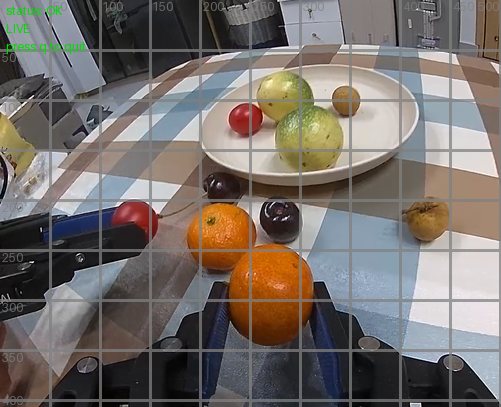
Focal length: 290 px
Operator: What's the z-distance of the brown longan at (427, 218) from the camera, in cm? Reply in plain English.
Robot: It's 13.6 cm away.
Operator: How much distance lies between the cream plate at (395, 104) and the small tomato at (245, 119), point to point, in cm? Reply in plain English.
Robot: Around 14.3 cm.
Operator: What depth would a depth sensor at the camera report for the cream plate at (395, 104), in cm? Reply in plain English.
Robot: 23.6 cm or so.
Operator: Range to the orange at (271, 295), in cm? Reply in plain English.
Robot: I'd say 9.7 cm.
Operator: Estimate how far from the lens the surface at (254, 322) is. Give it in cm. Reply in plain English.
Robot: Depth: 9.9 cm.
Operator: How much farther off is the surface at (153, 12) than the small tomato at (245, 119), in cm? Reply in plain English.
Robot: About 142.3 cm further away.
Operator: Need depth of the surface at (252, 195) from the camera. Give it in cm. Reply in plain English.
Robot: It's roughly 21.7 cm from the lens.
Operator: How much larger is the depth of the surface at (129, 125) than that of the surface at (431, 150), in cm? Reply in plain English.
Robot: Looks like 20.2 cm.
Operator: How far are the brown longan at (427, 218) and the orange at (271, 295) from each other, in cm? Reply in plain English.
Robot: 10.2 cm or so.
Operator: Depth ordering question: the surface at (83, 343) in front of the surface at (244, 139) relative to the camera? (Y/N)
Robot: Y
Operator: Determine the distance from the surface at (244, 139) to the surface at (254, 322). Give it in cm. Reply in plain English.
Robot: roughly 20.0 cm
